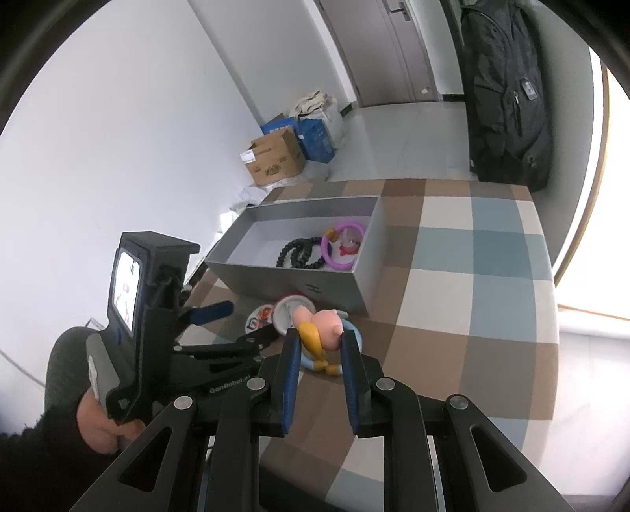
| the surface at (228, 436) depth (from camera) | 53 millimeters |
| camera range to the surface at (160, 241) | 117 millimeters |
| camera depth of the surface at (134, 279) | 109 millimeters |
